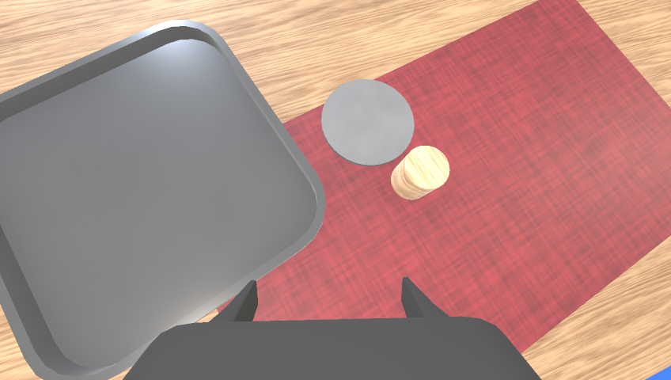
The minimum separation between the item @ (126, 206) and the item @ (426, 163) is 6.1 cm.
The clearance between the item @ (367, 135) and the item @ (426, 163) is 0.6 cm.
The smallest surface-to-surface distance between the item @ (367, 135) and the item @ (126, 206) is 2.7 cm.
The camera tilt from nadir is 14 degrees.
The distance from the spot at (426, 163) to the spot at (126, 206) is 23.8 cm.
